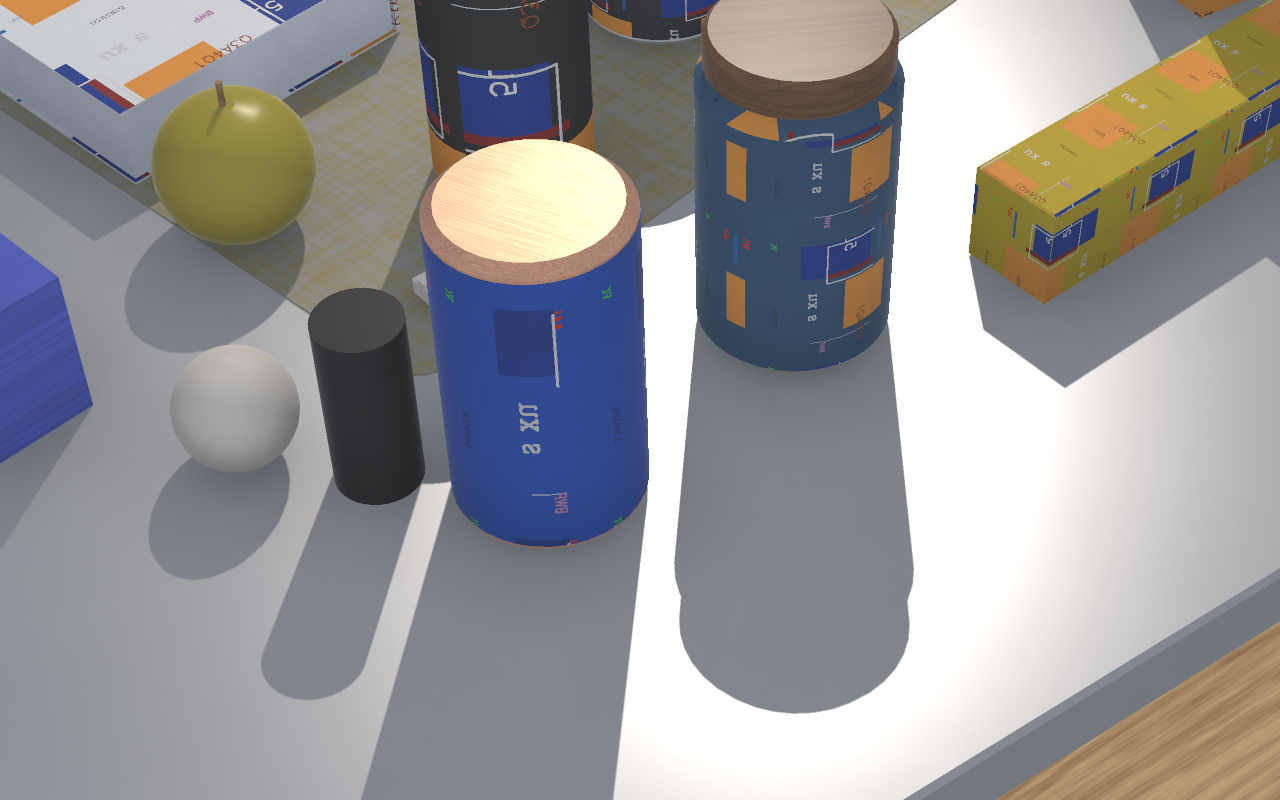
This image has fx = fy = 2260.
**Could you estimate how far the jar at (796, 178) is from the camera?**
28.4 inches

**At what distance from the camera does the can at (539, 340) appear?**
26.1 inches

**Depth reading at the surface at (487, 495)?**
28.3 inches

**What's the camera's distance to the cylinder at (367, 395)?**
28.1 inches

